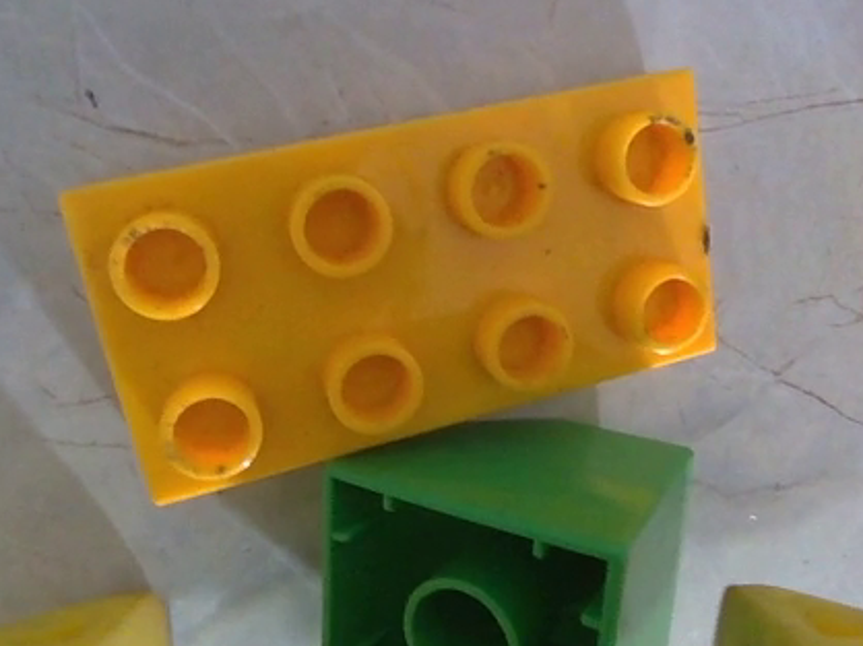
width of the yellow two-by-four brick @ 395,292 less than 40 mm? Return a boolean. Answer: true
Looking from the green brick @ 508,622 in the image, is the yellow two-by-four brick @ 395,292 up or down? Answer: up
